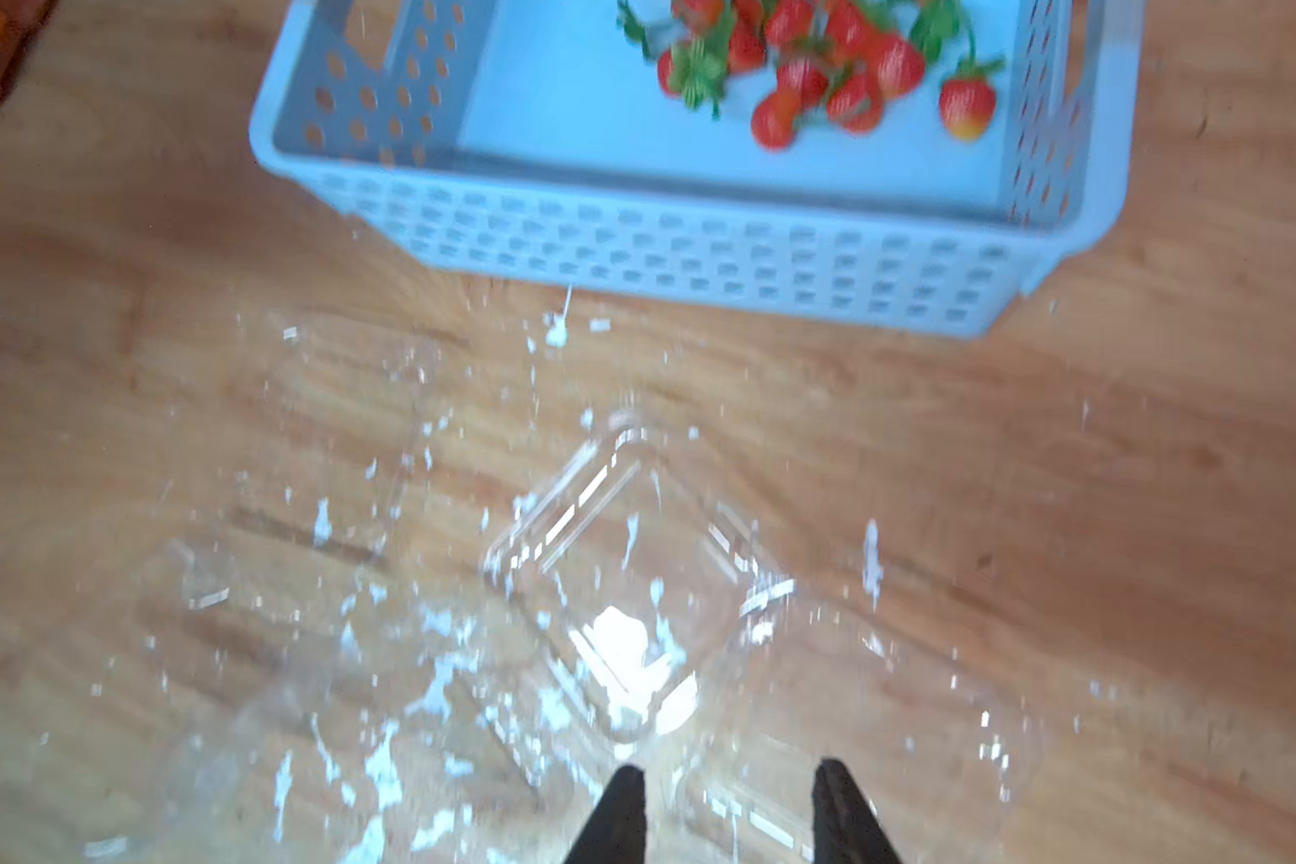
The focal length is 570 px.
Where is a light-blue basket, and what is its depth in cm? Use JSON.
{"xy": [515, 152], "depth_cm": 28.5}
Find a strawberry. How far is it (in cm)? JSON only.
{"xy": [897, 65], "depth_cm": 25.6}
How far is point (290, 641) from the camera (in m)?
0.257
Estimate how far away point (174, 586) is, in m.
0.269
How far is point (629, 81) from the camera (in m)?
0.284
